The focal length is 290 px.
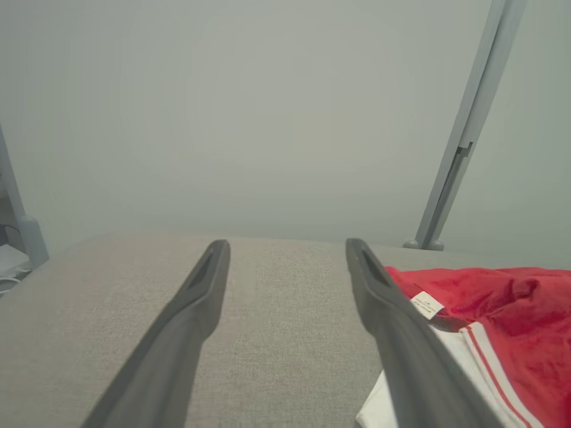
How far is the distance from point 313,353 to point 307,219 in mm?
494

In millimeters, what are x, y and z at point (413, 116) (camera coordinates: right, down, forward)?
(280, -213, 633)

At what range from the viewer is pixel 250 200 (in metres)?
0.698

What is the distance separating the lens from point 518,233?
763 millimetres

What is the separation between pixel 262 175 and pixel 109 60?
36.7 cm

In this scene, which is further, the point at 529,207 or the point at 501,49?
the point at 529,207

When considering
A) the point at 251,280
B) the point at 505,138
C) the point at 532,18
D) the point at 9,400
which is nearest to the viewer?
the point at 9,400

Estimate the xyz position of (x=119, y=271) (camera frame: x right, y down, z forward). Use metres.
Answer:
(-0.194, 0.068, 0.341)

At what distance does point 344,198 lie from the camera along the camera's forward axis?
0.707 metres

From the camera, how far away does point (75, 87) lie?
58.3 cm

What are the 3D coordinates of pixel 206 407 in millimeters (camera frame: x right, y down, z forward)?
(-56, 136, 197)

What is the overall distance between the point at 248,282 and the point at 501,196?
72.0cm

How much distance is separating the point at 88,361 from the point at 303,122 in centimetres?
54.9

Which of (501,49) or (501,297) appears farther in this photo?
(501,49)

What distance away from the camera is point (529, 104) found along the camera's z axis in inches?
24.75

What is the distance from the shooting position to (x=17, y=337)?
0.803 feet

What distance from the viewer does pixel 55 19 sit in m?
0.532

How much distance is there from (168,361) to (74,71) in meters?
0.710

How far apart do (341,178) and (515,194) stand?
45.8 centimetres

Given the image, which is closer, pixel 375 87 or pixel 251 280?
pixel 251 280

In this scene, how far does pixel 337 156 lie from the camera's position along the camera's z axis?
0.664 metres

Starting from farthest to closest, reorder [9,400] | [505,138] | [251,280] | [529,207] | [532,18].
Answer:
[529,207] → [505,138] → [532,18] → [251,280] → [9,400]

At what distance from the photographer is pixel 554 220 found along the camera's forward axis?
74.4 cm
